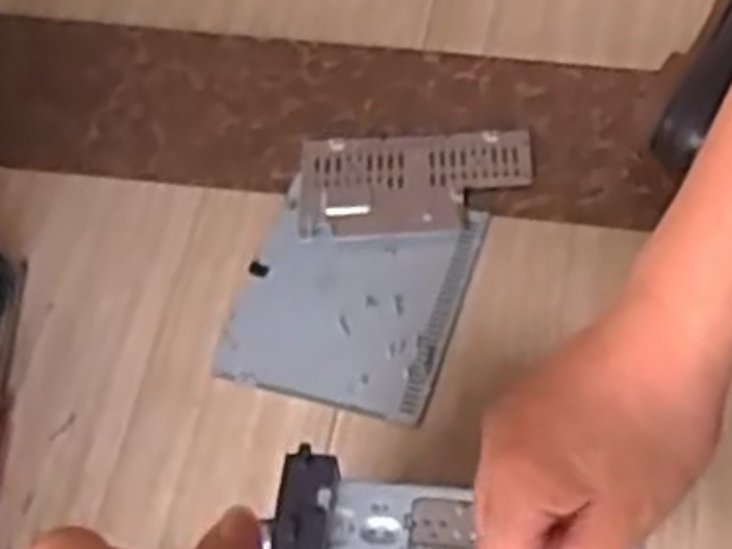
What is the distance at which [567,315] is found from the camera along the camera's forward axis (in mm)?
842

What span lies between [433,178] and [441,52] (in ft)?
0.428

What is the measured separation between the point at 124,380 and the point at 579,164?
1.225 ft

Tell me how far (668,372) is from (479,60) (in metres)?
0.601

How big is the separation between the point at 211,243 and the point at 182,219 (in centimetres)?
3.3

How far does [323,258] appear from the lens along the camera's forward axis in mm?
883

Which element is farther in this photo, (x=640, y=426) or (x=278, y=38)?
(x=278, y=38)

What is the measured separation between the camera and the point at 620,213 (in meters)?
0.878

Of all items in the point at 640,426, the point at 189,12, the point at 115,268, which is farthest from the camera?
the point at 189,12

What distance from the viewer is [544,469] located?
16.06 inches

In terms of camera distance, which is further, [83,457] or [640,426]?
[83,457]

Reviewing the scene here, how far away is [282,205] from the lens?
917 millimetres

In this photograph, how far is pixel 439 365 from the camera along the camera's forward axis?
32.77 inches

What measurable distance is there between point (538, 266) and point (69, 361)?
34.7cm

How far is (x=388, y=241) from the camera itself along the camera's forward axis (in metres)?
0.880

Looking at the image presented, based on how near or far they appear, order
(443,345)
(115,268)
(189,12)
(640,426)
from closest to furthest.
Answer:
(640,426), (443,345), (115,268), (189,12)

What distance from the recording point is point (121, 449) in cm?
85.9

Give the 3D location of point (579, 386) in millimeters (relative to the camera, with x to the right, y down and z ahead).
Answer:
(76, 40, 413)

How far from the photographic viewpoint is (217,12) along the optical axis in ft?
3.360

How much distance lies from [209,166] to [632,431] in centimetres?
60.2

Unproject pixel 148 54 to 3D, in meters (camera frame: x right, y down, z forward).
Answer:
(-0.180, -0.186, 1.017)

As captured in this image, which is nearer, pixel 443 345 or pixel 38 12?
pixel 443 345

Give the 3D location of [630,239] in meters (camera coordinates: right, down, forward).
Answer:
(0.198, -0.026, 0.865)
